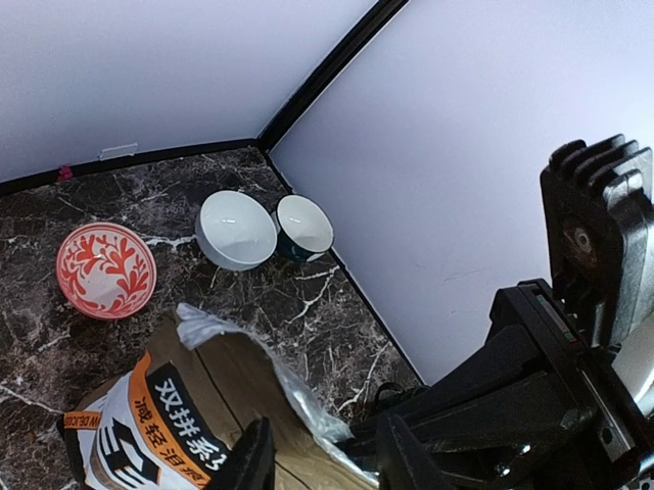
Compared with the fingertips, the red-patterned bowl seen at column 105, row 264 sits off to the side by 25.5 centimeters to the left.
The off-center distance of the white bowl seen at column 235, row 229 from the gripper centerline is 12.6 centimeters to the left.
The along-axis distance from the fingertips to the white bowl seen at column 235, row 229 works out to 40.8 centimeters.
